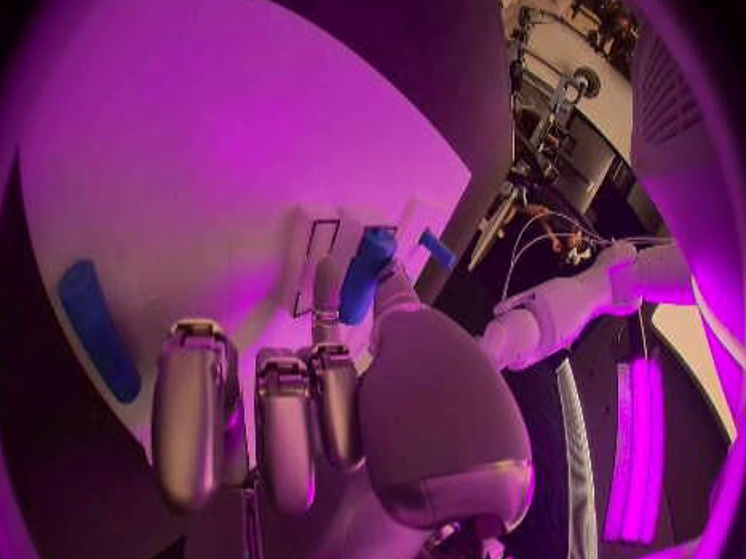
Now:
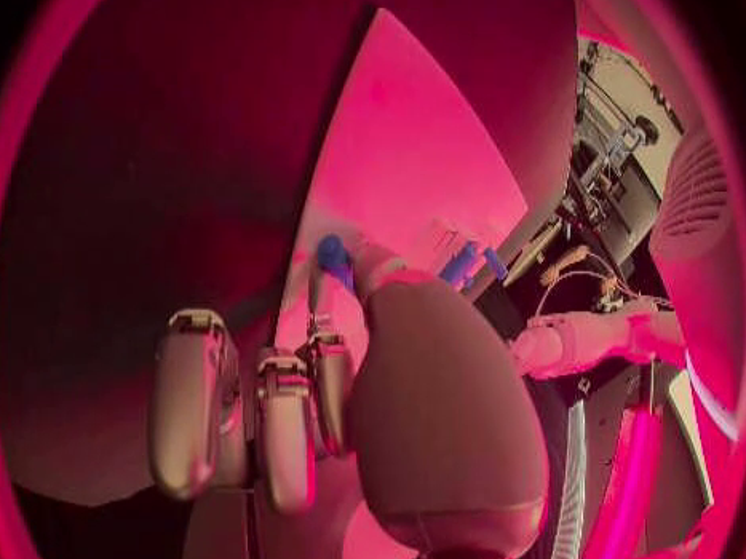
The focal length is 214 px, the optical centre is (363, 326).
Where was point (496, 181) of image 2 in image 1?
[400, 131]
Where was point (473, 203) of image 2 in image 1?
[369, 171]
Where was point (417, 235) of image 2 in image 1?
[272, 247]
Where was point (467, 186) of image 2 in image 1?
[339, 143]
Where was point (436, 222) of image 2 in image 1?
[300, 216]
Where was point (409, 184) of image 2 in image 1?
[196, 174]
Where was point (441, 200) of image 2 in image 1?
[291, 178]
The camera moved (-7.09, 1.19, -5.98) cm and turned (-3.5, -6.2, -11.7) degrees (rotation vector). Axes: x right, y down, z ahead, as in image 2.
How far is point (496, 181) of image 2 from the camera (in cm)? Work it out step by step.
Same point in image 1: (400, 131)
Lens distortion: too large to triangulate
Depth by eye: about 16.6 cm
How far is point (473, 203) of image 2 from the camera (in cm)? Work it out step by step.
Same point in image 1: (369, 171)
Lens distortion: too large to triangulate
Depth by eye: about 17.3 cm
